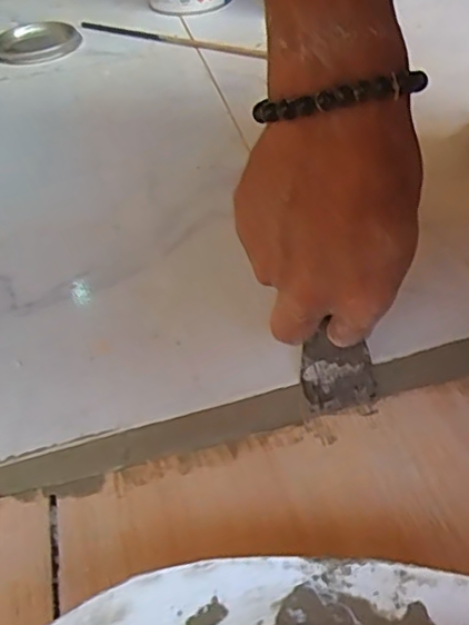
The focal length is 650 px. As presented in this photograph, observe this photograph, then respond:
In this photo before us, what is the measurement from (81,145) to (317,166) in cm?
38.9

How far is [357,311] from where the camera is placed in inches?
10.63

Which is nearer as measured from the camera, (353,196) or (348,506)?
(353,196)

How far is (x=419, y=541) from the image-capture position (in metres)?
0.320

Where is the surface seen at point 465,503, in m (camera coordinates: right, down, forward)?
(0.117, 0.096, 0.330)

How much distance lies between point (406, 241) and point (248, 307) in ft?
0.548

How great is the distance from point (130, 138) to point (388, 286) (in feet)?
1.272

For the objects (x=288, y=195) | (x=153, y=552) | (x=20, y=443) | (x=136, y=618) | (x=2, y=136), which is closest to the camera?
(x=136, y=618)

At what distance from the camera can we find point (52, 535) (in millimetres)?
347

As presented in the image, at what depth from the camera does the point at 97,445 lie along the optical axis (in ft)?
1.187

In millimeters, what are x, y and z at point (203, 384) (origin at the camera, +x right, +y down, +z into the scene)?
(-17, 40, 375)

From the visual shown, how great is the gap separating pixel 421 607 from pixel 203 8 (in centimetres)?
74.0

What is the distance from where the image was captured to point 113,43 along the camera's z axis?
2.437 feet

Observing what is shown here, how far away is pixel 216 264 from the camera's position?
1.468 ft

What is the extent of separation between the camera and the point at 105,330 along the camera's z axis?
0.415 meters

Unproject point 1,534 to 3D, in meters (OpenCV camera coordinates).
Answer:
(-0.116, 0.111, 0.348)

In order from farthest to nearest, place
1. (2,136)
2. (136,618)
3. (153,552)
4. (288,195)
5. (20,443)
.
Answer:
(2,136) > (20,443) > (153,552) > (288,195) > (136,618)

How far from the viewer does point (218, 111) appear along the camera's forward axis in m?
0.609

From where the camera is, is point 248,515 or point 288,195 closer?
point 288,195

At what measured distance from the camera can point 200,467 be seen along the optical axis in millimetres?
363

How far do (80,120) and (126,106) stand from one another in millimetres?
48

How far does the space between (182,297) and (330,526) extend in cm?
17.2

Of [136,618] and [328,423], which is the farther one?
[328,423]
